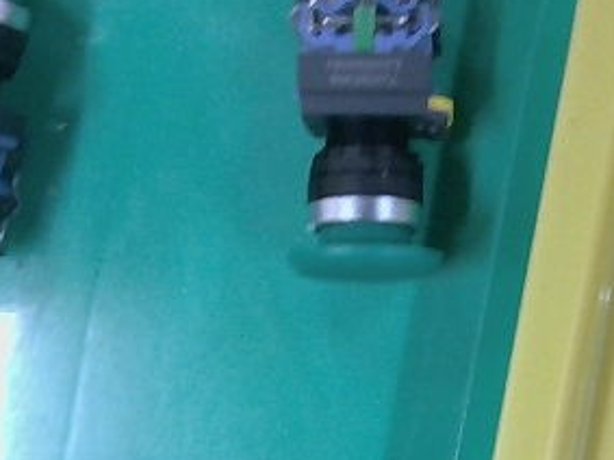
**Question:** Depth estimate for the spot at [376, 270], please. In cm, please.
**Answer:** 26.2 cm.

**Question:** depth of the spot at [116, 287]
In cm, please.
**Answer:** 28.2 cm.

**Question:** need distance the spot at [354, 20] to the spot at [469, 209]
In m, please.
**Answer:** 0.059 m.

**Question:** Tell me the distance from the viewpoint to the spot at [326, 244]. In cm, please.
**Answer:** 24.9 cm.

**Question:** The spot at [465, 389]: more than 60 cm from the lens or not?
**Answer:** No.

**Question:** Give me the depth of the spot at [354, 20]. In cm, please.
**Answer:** 25.1 cm.

